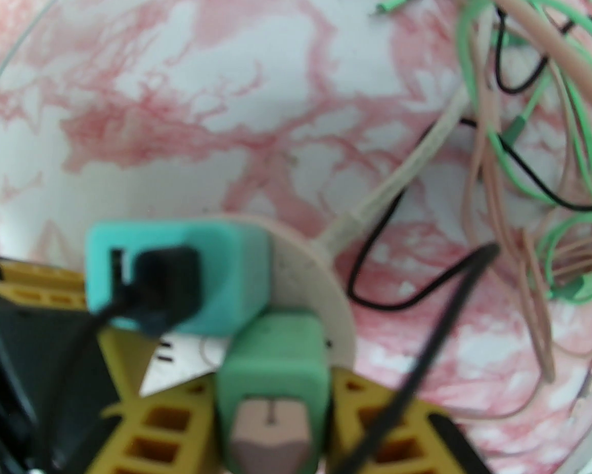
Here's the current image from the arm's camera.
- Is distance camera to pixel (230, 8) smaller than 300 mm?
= Yes
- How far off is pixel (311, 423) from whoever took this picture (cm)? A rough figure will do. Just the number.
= 7
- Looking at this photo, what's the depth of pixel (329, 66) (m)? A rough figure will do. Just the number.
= 0.13
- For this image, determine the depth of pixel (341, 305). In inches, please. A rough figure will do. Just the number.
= 4
